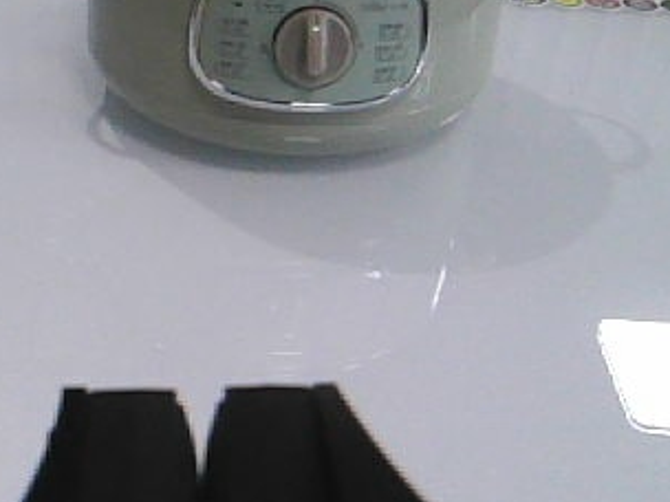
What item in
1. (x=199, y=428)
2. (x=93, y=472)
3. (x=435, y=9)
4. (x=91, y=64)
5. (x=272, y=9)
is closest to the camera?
(x=93, y=472)

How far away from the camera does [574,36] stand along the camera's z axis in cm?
79.5

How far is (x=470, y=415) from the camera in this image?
45.6 centimetres

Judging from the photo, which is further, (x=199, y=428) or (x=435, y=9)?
(x=435, y=9)

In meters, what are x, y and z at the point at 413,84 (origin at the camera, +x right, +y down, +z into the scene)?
(0.041, -0.087, 0.575)

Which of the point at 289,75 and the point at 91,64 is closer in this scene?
the point at 289,75

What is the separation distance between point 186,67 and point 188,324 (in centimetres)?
14.9

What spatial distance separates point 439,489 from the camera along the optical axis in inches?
16.58

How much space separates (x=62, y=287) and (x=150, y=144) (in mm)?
143

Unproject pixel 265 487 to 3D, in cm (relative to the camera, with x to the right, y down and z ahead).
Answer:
(-0.7, 2.2, 10.3)

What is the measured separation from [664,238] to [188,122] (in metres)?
0.254

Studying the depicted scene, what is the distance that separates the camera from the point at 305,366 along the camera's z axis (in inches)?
18.41

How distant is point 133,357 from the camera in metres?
0.462

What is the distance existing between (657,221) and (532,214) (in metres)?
0.065

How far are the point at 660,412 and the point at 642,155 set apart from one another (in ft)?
0.746

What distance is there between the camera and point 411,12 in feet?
1.791

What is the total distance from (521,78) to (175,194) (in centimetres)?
27.5

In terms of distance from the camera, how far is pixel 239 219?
1.835 feet

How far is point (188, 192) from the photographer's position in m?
0.574

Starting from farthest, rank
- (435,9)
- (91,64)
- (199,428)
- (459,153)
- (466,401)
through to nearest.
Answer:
(91,64) → (459,153) → (435,9) → (466,401) → (199,428)

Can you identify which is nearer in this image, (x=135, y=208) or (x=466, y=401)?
(x=466, y=401)

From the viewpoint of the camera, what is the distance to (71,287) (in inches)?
19.58

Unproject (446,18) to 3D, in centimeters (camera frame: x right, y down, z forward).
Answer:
(5.7, -12.1, 57.0)
